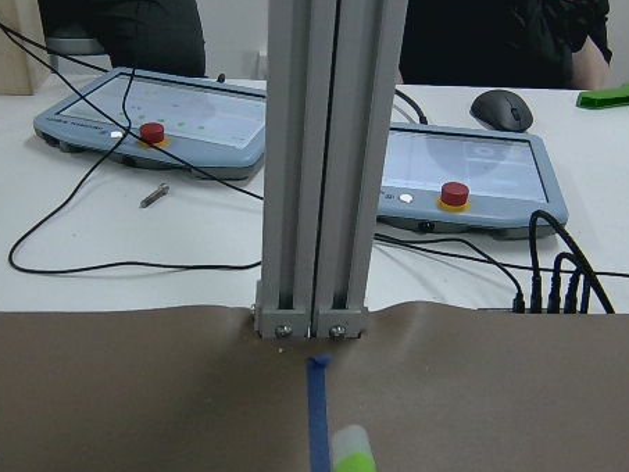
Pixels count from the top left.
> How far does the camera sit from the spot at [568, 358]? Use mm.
401
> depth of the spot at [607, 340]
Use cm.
41.8
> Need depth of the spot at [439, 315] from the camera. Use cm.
41.7
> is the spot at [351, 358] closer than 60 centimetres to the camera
yes
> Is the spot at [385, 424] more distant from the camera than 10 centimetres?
yes
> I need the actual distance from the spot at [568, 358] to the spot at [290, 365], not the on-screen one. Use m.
0.175
